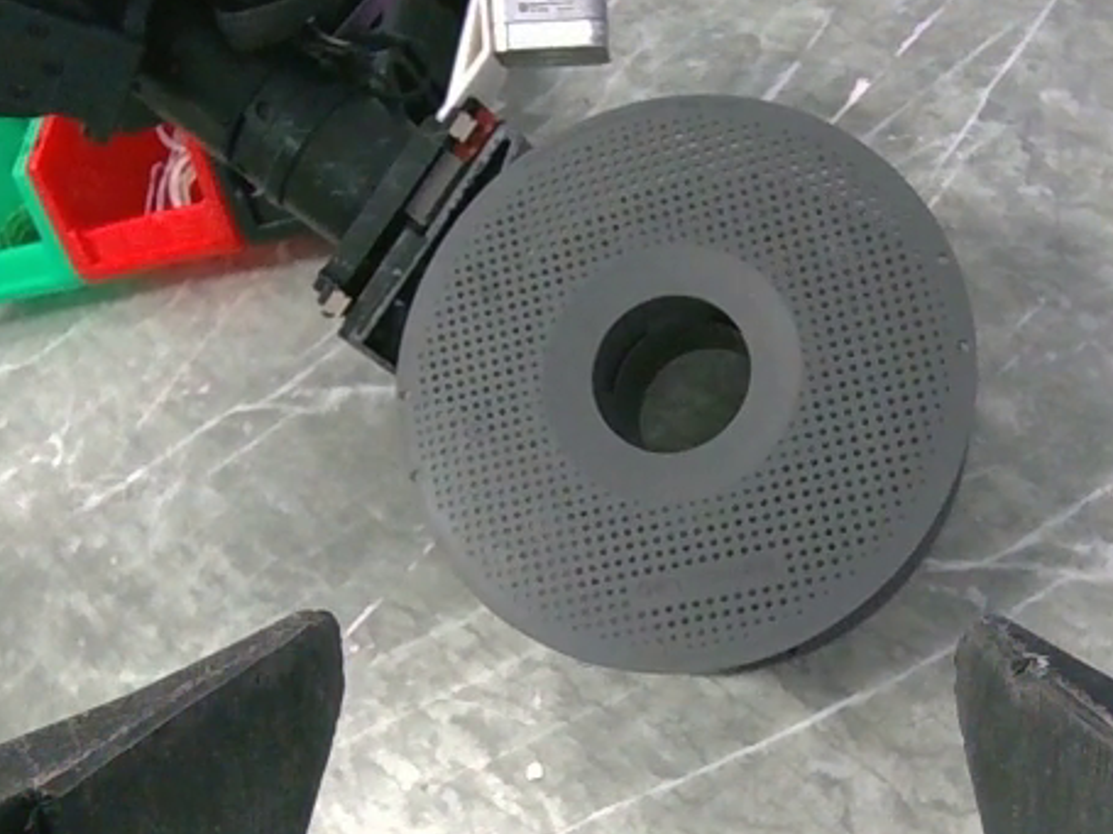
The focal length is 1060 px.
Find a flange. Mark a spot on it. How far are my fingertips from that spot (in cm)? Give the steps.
Where the fingertips would meet: at (648, 637), depth ~ 14.9 cm
Flange: at (673, 527), depth ~ 34.2 cm
Forward = object depth - fingertip depth = 34.2 - 14.9 = 19.3 cm
Right of the fingertips ~ 0.1 cm
Down from the fingertips ~ -1.1 cm
Distance = sqrt(forward**2 + right**2 + down**2) = sqrt(19.3**2 + 0.1**2 + (-1.1)**2) = 19.3 cm
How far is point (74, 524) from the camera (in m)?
0.577
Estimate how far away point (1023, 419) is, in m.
0.402
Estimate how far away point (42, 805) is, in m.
0.081
